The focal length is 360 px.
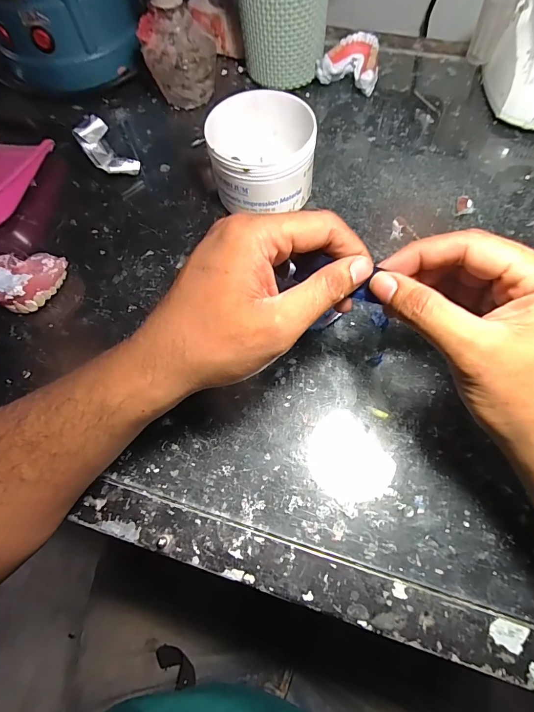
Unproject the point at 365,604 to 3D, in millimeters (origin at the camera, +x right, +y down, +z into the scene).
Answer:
(61, 155, 204)

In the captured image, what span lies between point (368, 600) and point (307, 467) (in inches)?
3.53

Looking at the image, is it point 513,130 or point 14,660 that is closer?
point 513,130

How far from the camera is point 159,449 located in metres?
0.256

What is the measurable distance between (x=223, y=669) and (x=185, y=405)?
31.8cm

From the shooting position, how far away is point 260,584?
21.4cm

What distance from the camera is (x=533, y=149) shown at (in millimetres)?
375

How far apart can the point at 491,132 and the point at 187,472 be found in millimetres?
454

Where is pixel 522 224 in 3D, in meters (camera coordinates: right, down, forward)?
(0.234, -0.118, 0.331)

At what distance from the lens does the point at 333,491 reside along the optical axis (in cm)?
23.5

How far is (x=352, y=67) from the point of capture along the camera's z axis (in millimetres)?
427

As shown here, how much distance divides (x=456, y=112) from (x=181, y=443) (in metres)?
0.447

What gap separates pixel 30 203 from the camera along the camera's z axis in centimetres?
38.0

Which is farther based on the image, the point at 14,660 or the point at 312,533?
the point at 14,660

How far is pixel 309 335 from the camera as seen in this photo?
29.1cm

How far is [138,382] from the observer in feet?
0.605

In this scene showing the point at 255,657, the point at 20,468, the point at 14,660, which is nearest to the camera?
the point at 20,468

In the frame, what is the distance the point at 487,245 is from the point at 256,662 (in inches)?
18.05

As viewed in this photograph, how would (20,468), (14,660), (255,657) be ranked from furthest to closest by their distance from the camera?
1. (14,660)
2. (255,657)
3. (20,468)

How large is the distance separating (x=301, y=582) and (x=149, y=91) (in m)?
0.530

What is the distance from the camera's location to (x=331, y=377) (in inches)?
10.78

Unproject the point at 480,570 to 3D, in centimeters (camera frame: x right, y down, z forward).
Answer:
(13.5, 13.6, 20.6)

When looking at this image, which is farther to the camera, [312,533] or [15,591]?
[15,591]
